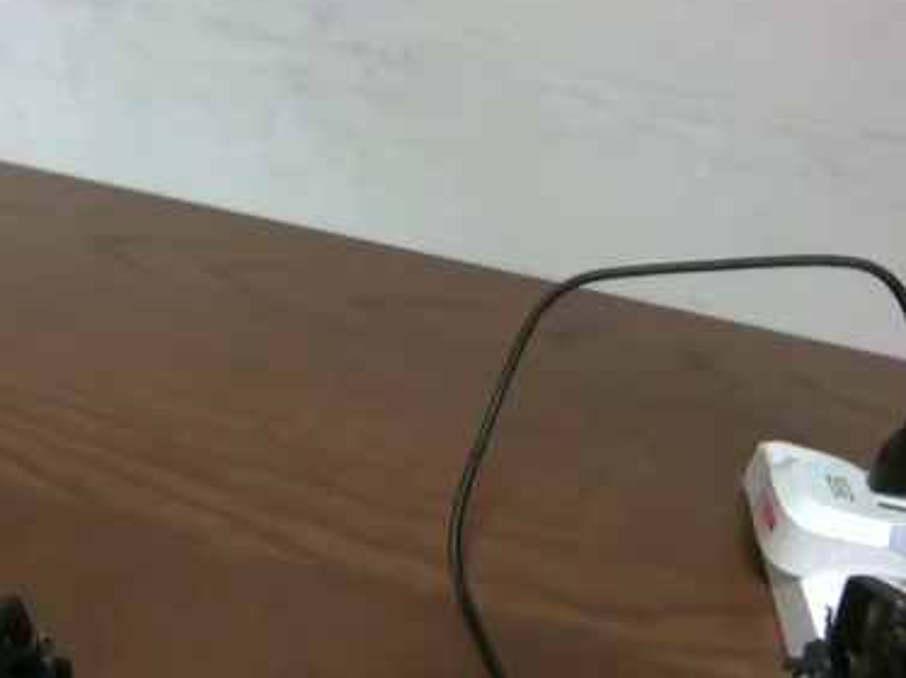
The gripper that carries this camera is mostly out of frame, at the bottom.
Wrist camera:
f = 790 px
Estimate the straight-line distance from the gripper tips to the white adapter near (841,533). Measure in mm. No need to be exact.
The gap is 284 millimetres.
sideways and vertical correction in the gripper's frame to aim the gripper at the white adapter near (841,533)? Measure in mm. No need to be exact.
Shift 172 millimetres to the right and 119 millimetres down.
